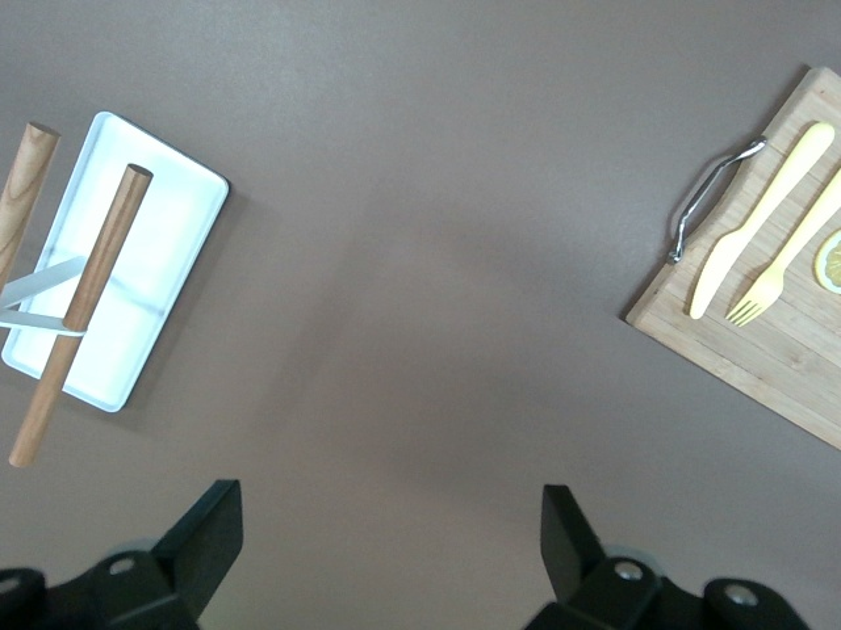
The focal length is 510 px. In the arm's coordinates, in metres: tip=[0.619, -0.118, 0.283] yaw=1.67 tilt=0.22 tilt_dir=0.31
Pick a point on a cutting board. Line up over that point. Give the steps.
Cutting board: pixel (781, 360)
Going straight down, the gripper lands at: (396, 295)
Offset right in the image ~ 0.340 m
Offset up in the image ~ -0.064 m
Image right, in the arm's axes = (cos(yaw), sin(yaw)) = (cos(1.67), sin(1.67)) = (-0.099, 0.995)
Image up, in the arm's axes = (-sin(yaw), cos(yaw)) = (-0.995, -0.099)
Move = offset right * image right + offset up * image up = 0.340 * (-0.099, 0.995) + (-0.064) * (-0.995, -0.099) = (0.030, 0.345) m
Target = tip + move = (0.619, -0.118) + (0.030, 0.345) = (0.649, 0.227) m
Distance to move = sqrt(0.030**2 + 0.345**2) = 0.346 m
Already lined up (within 0.02 m)? 0.346 >= 0.02, so no
